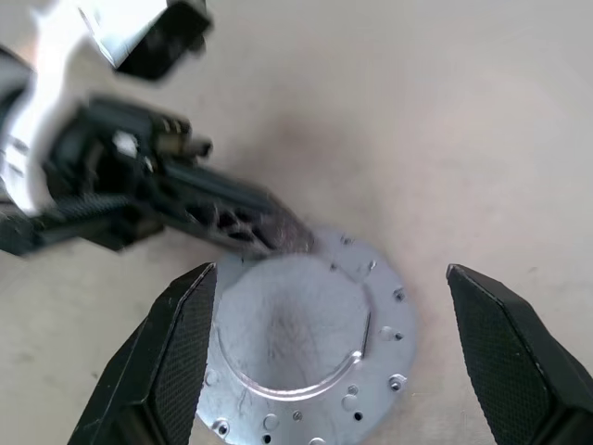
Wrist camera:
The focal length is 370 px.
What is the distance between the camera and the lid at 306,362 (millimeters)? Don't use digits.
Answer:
one hundred forty-six millimetres
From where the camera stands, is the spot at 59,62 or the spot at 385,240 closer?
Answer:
the spot at 59,62
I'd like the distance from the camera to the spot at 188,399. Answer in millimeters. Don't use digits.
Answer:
seventy-five millimetres
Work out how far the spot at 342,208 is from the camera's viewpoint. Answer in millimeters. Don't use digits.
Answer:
two hundred thirteen millimetres
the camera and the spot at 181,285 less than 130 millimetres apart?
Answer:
yes
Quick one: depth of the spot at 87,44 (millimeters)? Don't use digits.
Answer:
one hundred thirty-four millimetres
